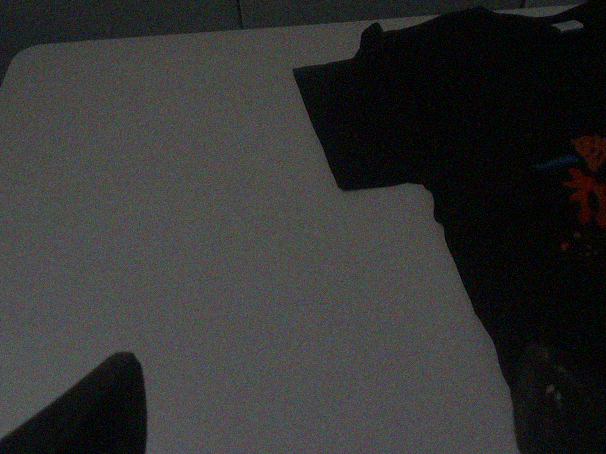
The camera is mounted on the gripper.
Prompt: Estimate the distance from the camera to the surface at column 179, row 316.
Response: About 0.426 m.

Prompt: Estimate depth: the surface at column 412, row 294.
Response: About 0.437 m.

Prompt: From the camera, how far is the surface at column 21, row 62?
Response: About 0.623 m.

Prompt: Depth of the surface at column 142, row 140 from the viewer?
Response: About 0.546 m.

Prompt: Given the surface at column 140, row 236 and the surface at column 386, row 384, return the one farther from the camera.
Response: The surface at column 140, row 236.

